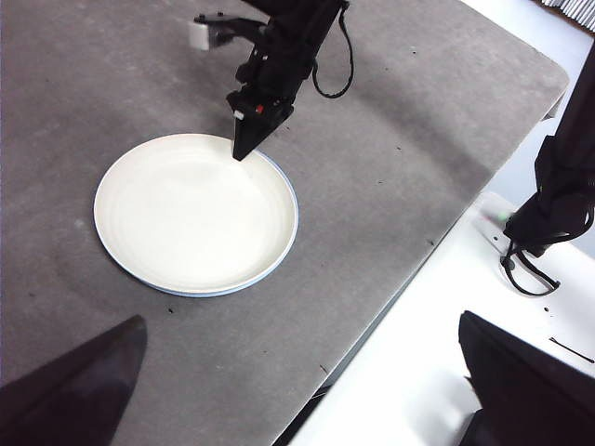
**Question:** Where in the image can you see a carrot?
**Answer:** There isn't a carrot in this view.

